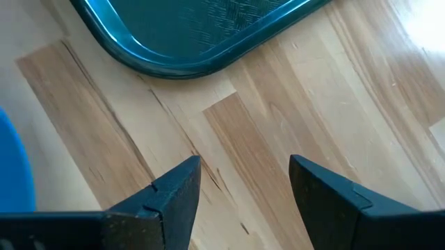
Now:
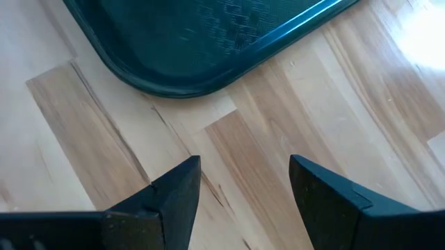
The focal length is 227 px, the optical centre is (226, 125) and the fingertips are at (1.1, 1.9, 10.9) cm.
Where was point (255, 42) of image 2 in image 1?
[256, 21]
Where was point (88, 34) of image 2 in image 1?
[80, 11]
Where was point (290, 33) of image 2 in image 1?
[293, 13]
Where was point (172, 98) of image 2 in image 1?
[170, 80]
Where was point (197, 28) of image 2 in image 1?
[195, 6]
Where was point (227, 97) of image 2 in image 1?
[226, 79]
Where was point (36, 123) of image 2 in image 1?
[29, 103]
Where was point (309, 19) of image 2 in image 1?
out of view
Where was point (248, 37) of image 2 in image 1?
[249, 17]
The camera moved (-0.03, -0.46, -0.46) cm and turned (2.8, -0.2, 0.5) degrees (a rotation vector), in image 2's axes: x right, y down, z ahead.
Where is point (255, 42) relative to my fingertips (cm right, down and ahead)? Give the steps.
Match in image 1: (256, 21)
Lens distortion: small
Corrected for the turn = (256, 21) rotated by (-2.8, 0.2, -0.5) degrees = (255, 34)
Disparity in y = 34 - 42 = -8 px, too small to triangulate
Estimated depth ≈ 19.0 cm
Right of the camera ≈ 2.4 cm
Down from the camera ≈ -7.1 cm
Offset = (right, down, depth) - fingertips = (2.4, -7.1, 19.0) - (1.1, 1.9, 10.9) = (1.3, -9.0, 8.1) cm
Between the fingers? no
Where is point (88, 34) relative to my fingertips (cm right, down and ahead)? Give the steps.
Match in image 1: (80, 11)
Lens distortion: small
Corrected for the turn = (80, 11) rotated by (-2.8, 0.2, -0.5) degrees = (83, 26)
Disparity in y = 26 - 34 = -8 px, too small to triangulate
Estimated depth ≈ 17.0 cm
Right of the camera ≈ -10.5 cm
Down from the camera ≈ -6.9 cm
Offset = (right, down, depth) - fingertips = (-10.5, -6.9, 17.0) - (1.1, 1.9, 10.9) = (-11.6, -8.8, 6.1) cm
Between the fingers? no
